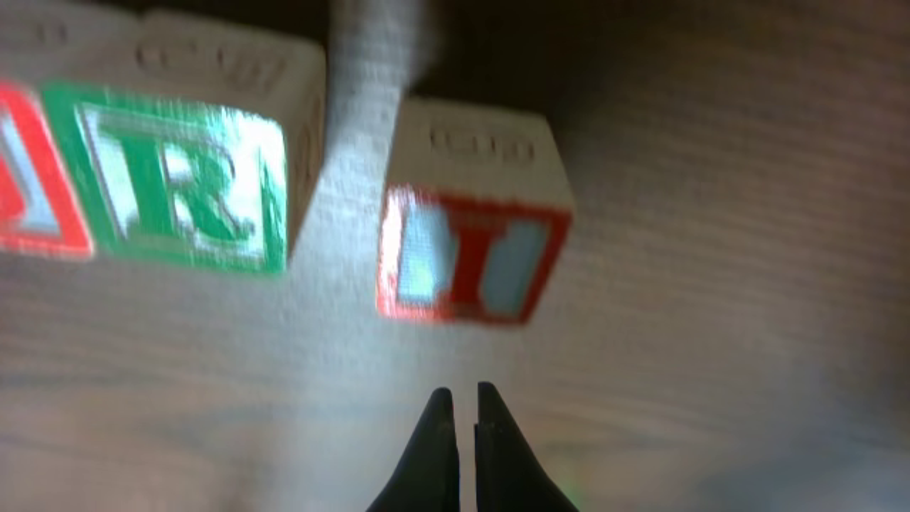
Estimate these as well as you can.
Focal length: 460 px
[request] Between the block @ (x=478, y=204) and the wooden cube @ (x=51, y=30), which would max() with key set to pixel x return, the block @ (x=478, y=204) or the wooden cube @ (x=51, y=30)?
A) the block
B) the wooden cube
[reply] A
[request] Between the wooden cube @ (x=51, y=30) and the image centre, which has the larger pixel x-coordinate, the centre or the object?
A) the centre
B) the object
[reply] A
